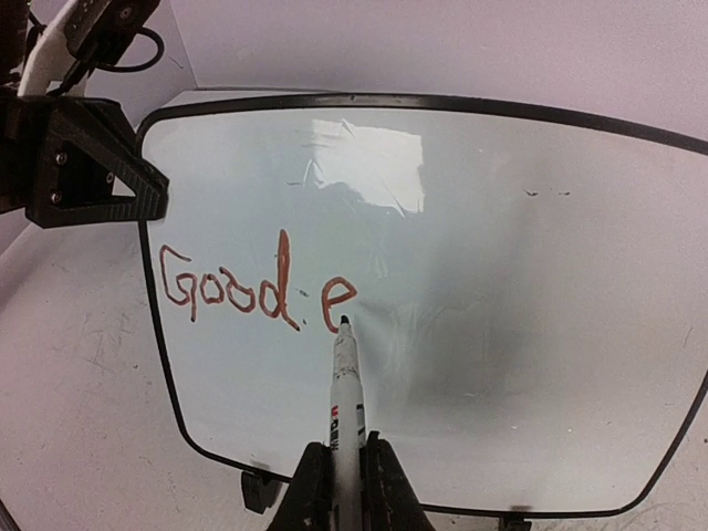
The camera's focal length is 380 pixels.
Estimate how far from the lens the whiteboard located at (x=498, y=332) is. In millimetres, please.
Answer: 146 mm
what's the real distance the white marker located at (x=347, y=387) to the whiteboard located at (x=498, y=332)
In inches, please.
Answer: 2.8 in
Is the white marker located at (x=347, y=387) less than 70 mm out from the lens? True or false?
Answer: False
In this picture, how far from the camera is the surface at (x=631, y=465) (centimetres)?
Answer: 14.7 cm
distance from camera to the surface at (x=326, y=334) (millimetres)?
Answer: 166 mm
